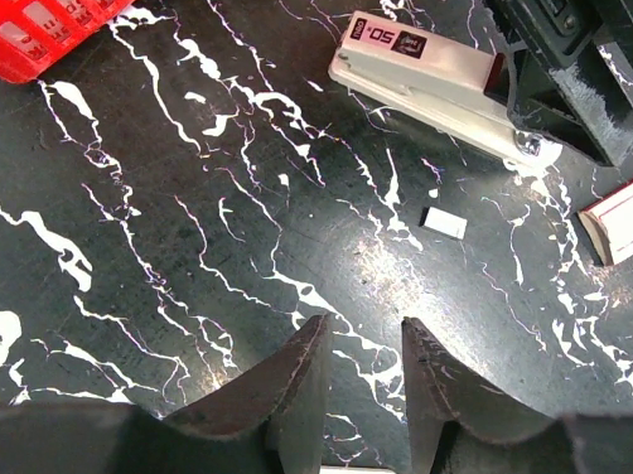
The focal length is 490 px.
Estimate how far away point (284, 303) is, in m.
0.283
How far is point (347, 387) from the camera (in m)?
0.287
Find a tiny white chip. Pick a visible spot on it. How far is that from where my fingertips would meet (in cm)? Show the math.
Where the fingertips would meet: pixel (364, 329), depth ~ 14.9 cm
Tiny white chip: pixel (440, 222), depth ~ 29.7 cm
Ahead = object depth - fingertip depth = 29.7 - 14.9 = 14.8 cm
Right of the fingertips ~ 4.4 cm
Down from the fingertips ~ -4.5 cm
Total distance = sqrt(ahead**2 + right**2 + down**2) = sqrt(14.8**2 + 4.4**2 + (-4.5)**2) = 16.1 cm
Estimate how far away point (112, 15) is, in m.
0.262
